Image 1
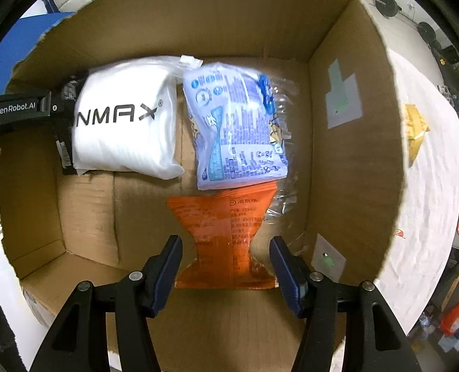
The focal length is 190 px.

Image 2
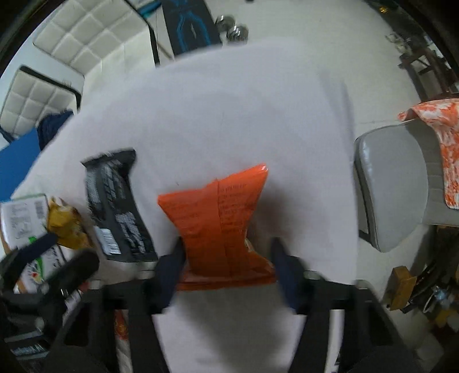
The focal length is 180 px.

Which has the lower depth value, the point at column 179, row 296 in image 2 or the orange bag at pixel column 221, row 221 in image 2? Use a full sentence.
When the point at column 179, row 296 in image 2 and the orange bag at pixel column 221, row 221 in image 2 are compared by distance to the camera, the closer is the orange bag at pixel column 221, row 221 in image 2.
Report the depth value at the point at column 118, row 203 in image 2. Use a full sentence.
Relative to the camera, the point at column 118, row 203 in image 2 sits at a depth of 0.150 meters.
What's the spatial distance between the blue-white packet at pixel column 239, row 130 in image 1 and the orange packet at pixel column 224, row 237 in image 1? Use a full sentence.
The segment joining the blue-white packet at pixel column 239, row 130 in image 1 and the orange packet at pixel column 224, row 237 in image 1 has a length of 0.069 meters.
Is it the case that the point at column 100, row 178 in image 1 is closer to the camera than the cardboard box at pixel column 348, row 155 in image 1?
No.
